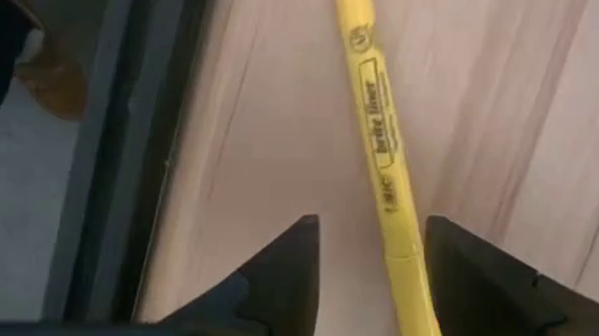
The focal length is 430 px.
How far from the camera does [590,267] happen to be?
11.9 cm

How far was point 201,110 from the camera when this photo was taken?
0.12 meters

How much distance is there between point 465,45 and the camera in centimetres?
11.2

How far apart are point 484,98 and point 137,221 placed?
0.10 meters

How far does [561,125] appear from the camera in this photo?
0.372 feet

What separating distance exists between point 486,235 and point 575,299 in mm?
60

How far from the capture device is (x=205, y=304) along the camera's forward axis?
63 mm

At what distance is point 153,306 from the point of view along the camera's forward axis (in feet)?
0.43

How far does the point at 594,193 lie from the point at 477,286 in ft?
0.23

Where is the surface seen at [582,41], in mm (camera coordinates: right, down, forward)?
(76, -34, 110)

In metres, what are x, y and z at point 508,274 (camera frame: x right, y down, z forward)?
(0.035, 0.018, 0.069)

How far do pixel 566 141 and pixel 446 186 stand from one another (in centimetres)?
3.5

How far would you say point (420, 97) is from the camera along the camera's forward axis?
0.377 ft

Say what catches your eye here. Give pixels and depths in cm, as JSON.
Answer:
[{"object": "yellow highlighter", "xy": [385, 177], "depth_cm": 11.1}]

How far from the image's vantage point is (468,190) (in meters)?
0.12
